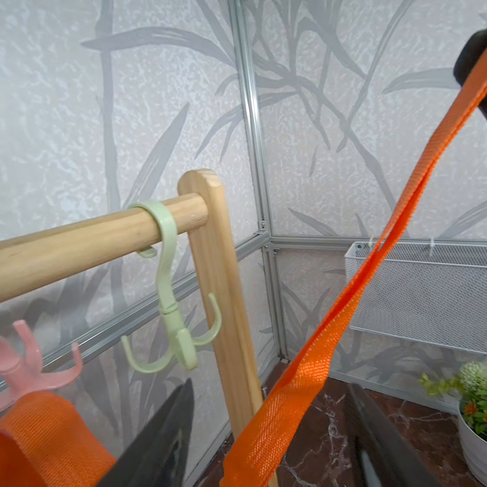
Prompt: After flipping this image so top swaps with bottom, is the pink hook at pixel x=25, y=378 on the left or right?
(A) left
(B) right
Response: (A) left

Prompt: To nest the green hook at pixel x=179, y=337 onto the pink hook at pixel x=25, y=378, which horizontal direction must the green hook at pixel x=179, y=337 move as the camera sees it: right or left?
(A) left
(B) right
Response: (A) left

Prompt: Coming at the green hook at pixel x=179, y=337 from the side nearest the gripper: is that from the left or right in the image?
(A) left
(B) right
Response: (B) right

